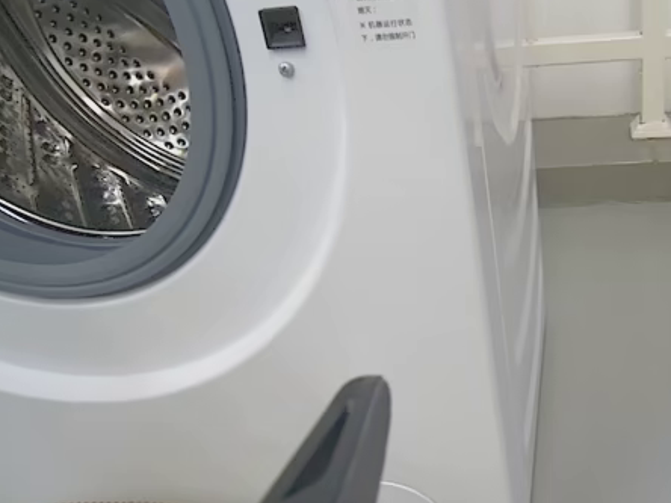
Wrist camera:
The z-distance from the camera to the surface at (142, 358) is 22.2 in.
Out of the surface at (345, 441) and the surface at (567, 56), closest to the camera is the surface at (345, 441).
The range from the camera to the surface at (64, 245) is 22.2 in.
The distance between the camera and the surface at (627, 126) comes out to 46.8 in.
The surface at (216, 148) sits 18.0 in from the camera.
